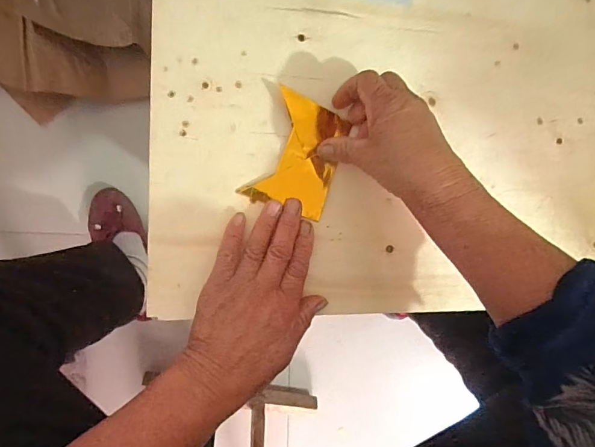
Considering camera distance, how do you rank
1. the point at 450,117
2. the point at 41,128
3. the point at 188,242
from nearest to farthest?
the point at 188,242
the point at 450,117
the point at 41,128

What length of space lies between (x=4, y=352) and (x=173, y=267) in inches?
6.02

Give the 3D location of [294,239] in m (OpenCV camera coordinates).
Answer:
(-0.003, 0.013, 0.328)

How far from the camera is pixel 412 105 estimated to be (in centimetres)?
29.8

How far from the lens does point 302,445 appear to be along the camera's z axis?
732mm

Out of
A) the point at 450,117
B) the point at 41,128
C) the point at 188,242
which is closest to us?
the point at 188,242

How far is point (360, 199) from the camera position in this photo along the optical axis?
0.356m

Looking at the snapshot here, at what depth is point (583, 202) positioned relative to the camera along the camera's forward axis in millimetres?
407

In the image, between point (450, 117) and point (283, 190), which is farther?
point (450, 117)

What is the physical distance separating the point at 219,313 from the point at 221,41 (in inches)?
9.25

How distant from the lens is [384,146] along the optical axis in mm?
295

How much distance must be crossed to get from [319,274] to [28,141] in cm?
63.1

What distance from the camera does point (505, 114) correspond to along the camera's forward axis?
1.332 feet

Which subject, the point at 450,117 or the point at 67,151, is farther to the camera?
the point at 67,151

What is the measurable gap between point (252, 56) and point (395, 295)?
0.251m

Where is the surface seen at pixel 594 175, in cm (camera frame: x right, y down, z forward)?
(30.0, -4.8, 41.4)

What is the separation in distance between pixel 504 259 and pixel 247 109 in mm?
233

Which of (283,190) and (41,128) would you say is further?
(41,128)

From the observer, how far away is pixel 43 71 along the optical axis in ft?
2.096

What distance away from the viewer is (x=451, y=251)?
27.6 cm

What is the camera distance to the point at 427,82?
0.385 m

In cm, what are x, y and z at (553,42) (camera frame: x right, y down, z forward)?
(26.2, -18.6, 41.9)

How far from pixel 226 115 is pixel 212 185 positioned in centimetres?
6.3
